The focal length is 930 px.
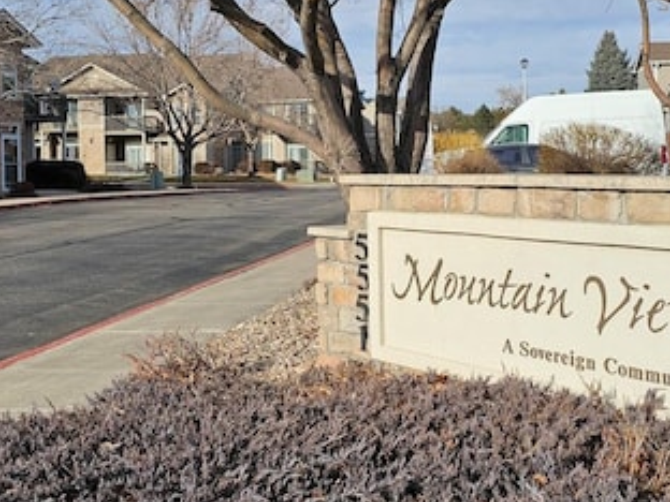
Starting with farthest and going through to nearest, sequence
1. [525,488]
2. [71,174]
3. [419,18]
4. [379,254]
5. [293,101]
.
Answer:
[293,101] > [71,174] > [419,18] > [379,254] > [525,488]

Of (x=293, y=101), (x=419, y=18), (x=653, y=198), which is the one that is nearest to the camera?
(x=653, y=198)

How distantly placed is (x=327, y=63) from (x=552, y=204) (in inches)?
95.5

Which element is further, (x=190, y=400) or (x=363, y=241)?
(x=363, y=241)

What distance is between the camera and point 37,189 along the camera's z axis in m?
41.9

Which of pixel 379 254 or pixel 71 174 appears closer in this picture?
pixel 379 254

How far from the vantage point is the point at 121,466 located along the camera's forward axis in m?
3.66

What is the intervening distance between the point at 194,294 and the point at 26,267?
4042 millimetres

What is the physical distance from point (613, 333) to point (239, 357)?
3.26 metres

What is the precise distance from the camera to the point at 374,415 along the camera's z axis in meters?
4.37

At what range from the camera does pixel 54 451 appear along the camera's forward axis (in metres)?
3.84

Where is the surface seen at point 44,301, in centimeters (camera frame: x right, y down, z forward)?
(-351, 60, 1116)

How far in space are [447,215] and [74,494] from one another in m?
2.83

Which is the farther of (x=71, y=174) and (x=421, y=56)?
(x=71, y=174)

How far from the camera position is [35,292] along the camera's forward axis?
11.8 m

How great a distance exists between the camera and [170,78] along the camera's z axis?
4243 centimetres

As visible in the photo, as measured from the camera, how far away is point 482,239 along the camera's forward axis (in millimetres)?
5379

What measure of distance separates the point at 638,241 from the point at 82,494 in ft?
9.33

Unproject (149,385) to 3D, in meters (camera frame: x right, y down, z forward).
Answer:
(-1.07, 0.77, 5.38)

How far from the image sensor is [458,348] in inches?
219

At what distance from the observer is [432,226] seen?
5.63m

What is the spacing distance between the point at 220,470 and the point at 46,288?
908 centimetres

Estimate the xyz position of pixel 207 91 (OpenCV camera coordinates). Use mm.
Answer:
(-965, -1210, 6920)
